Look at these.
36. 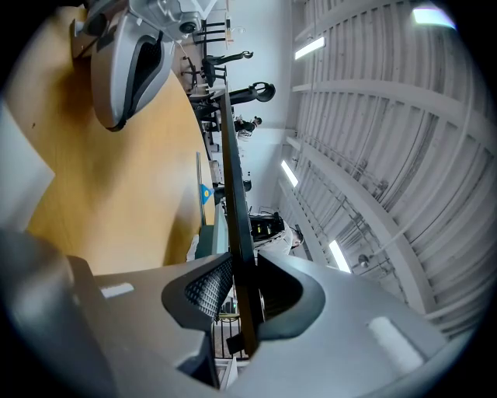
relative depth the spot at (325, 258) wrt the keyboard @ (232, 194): 8 feet
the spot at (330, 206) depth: 8 feet
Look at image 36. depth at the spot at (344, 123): 6 feet
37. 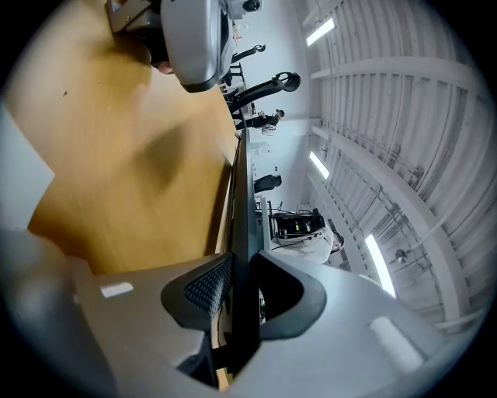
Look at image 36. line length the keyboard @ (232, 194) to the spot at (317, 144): 11 feet
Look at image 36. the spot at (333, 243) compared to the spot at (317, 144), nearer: the spot at (333, 243)
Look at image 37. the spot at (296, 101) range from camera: 10 feet
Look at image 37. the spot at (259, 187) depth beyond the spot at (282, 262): 7 feet
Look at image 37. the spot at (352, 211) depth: 8 feet
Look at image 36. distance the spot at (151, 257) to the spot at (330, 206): 10 feet
